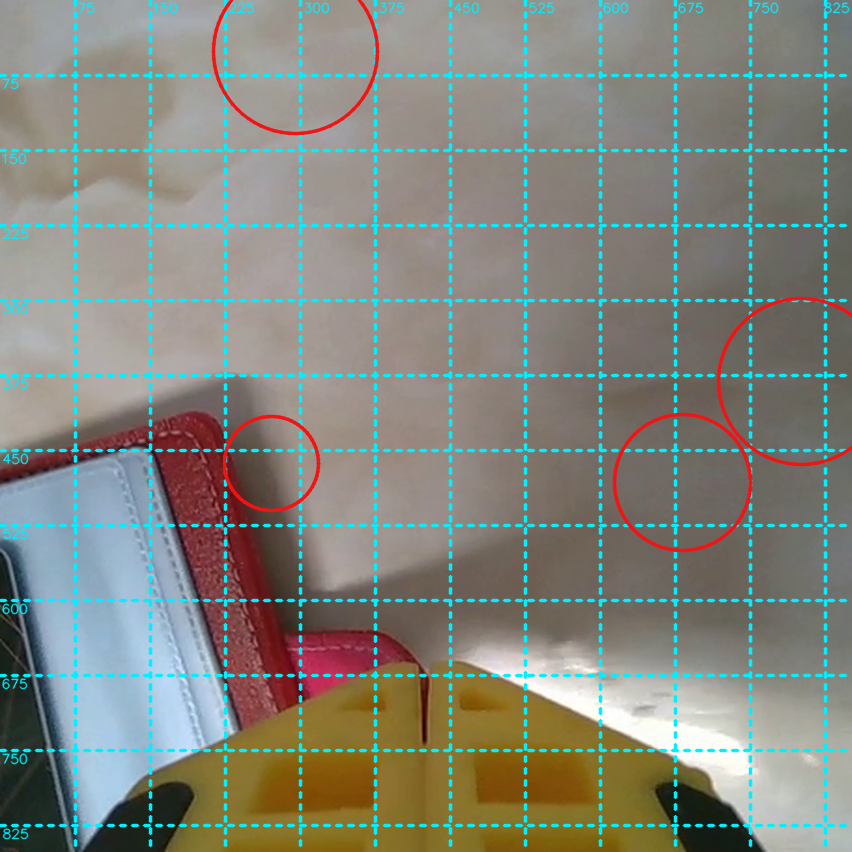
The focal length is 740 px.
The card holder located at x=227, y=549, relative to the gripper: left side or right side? Left.
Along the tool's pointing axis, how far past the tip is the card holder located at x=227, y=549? Around 37 millimeters.
